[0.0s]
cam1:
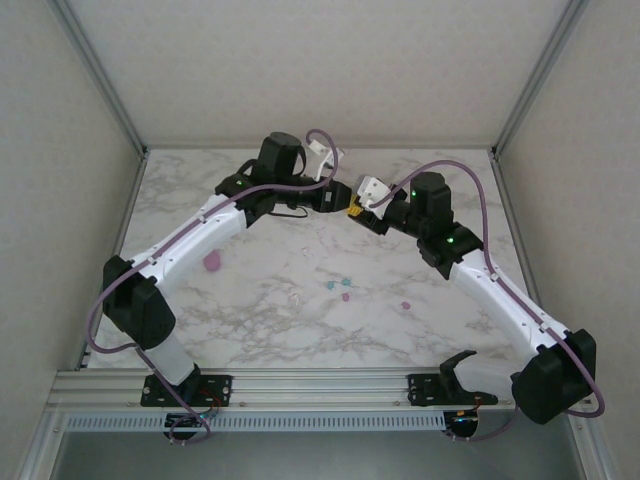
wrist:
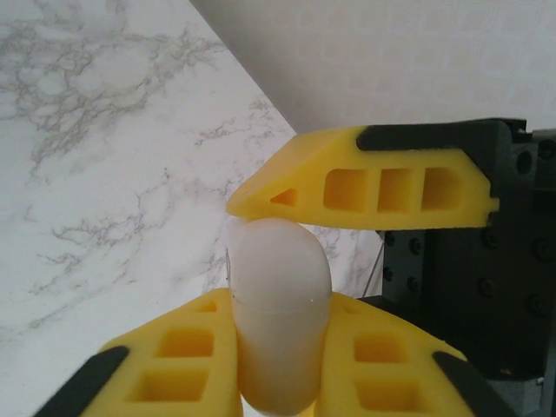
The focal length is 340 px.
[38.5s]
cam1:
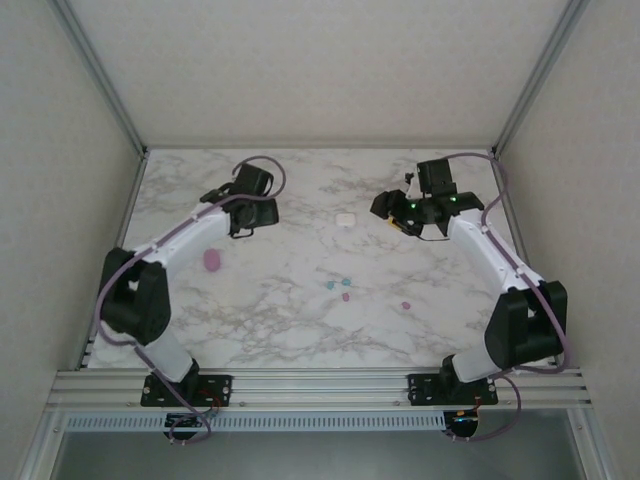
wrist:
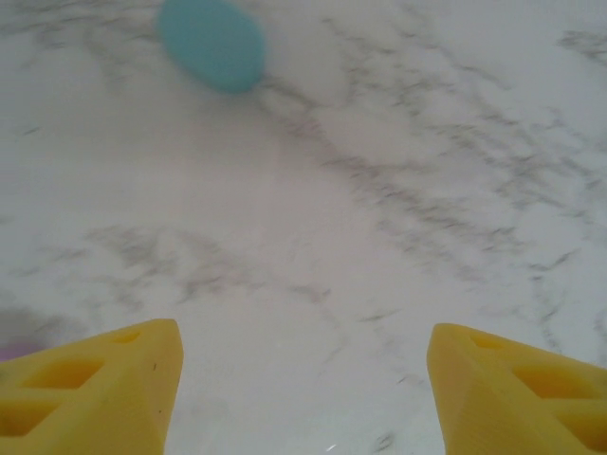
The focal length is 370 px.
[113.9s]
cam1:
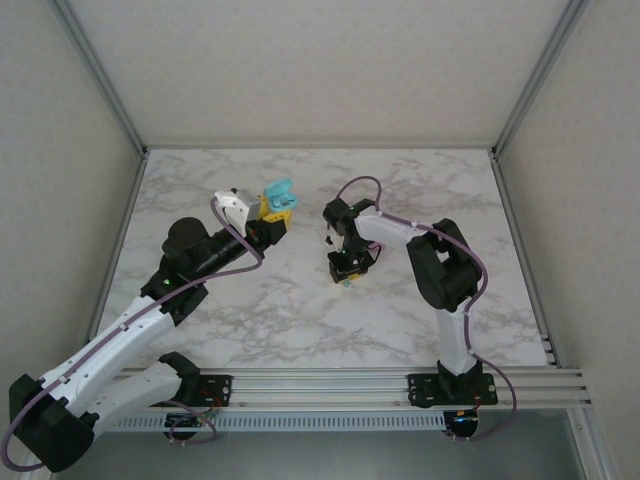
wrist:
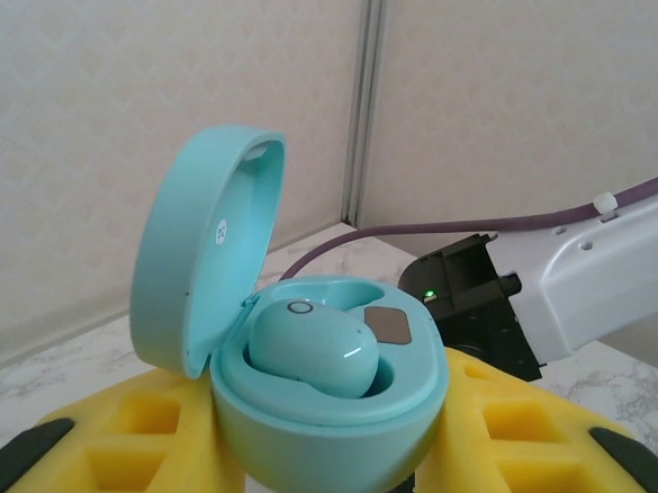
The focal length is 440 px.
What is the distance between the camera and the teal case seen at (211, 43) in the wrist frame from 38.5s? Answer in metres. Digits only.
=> 0.189
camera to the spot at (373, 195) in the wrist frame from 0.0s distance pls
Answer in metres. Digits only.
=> 0.082
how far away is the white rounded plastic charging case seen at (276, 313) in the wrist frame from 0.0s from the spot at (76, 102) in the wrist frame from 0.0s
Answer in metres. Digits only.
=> 0.415
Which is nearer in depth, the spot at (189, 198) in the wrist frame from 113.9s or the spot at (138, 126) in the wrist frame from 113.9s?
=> spot at (189, 198) in the wrist frame from 113.9s
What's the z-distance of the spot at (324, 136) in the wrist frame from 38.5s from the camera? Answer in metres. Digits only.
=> 0.218
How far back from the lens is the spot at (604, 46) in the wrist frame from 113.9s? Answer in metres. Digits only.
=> 0.594
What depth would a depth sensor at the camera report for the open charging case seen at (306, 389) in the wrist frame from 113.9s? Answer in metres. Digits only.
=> 0.062
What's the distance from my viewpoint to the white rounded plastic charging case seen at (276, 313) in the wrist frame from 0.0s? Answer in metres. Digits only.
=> 0.062
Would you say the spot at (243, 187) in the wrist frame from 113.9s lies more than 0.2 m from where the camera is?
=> no
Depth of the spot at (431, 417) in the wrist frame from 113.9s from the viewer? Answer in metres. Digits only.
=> 0.064
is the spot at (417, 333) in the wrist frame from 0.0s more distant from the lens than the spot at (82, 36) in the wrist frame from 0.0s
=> no
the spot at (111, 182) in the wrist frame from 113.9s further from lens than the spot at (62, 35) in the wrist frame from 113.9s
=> yes
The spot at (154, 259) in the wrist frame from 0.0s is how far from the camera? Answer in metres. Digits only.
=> 0.372
